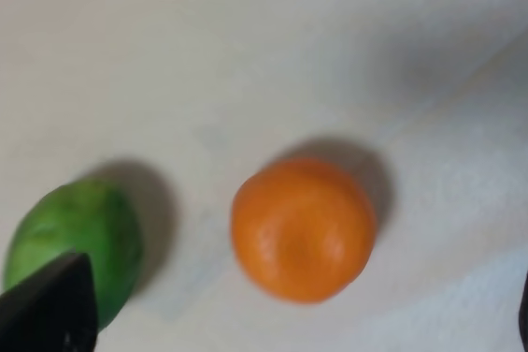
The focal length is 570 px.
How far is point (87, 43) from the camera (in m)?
0.26
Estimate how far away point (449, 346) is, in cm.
25.7
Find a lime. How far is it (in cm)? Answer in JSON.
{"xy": [75, 240], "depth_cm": 23.2}
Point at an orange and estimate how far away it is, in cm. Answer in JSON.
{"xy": [304, 229], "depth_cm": 22.8}
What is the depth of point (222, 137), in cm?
25.9
